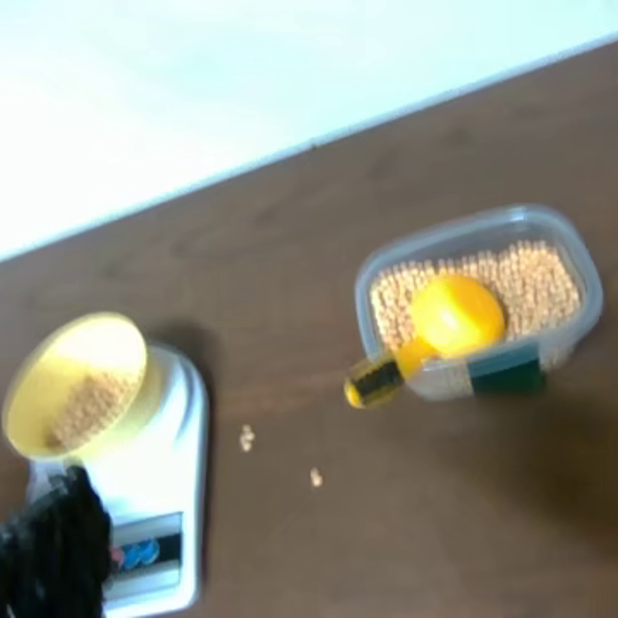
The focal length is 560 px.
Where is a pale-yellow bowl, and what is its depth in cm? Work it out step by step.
Pixel: (96, 345)
Opposite edges: (3, 425), (148, 359)
Size in pixels = √((148 - 3)² + (425 - 359)²) = 159 px
Actual size ≈ 12.3 cm
Distance from the camera = focal length × actual size / size in pixels = 560 × 12.3 / 159 = 43.3 cm
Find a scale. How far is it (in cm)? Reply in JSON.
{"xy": [146, 474], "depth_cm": 41.5}
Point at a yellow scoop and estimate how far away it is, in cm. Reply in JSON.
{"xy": [459, 323], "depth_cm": 35.6}
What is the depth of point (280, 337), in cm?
50.0
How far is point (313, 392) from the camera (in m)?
0.453
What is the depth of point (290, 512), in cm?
39.6
